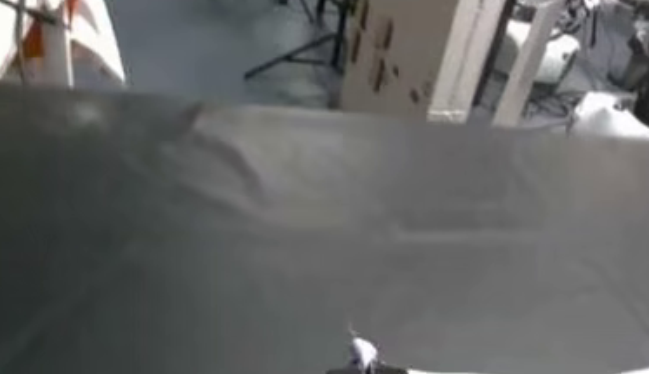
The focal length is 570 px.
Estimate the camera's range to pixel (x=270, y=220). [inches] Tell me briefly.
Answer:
Estimated at 17.7 inches.
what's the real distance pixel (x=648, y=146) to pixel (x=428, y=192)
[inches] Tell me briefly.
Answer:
13.7 inches
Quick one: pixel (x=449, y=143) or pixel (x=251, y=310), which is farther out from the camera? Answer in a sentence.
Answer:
It would be pixel (x=449, y=143).
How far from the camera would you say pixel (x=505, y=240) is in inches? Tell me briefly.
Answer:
19.0 inches.
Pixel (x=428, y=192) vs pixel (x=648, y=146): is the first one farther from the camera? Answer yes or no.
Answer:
No.
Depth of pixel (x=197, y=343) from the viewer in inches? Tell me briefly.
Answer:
Close to 13.4 inches.
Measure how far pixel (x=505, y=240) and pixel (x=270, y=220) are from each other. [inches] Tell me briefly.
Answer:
Roughly 7.9 inches.
